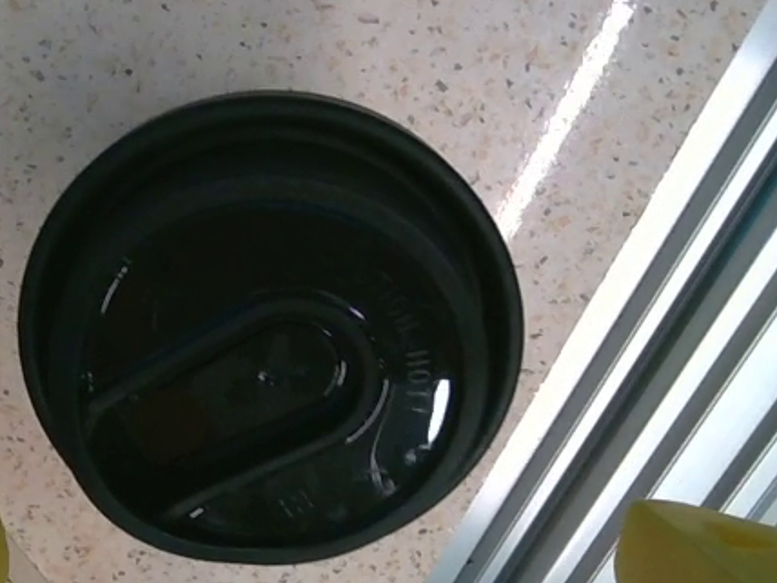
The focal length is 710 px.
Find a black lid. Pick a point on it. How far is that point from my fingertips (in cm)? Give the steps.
Where the fingertips would meet: at (309, 532), depth: about 9.3 cm
Black lid: at (273, 306), depth: about 12.5 cm
Forward = object depth - fingertip depth = 12.5 - 9.3 = 3.2 cm
Right of the fingertips: about -0.6 cm
Down from the fingertips: about -2.8 cm
Straight-line distance = sqrt(forward^2 + right^2 + down^2) = sqrt(3.2^2 + (-0.6)^2 + (-2.8)^2) = 4.3 cm
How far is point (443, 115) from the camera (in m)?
0.22
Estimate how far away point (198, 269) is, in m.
0.12
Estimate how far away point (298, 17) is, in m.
0.21
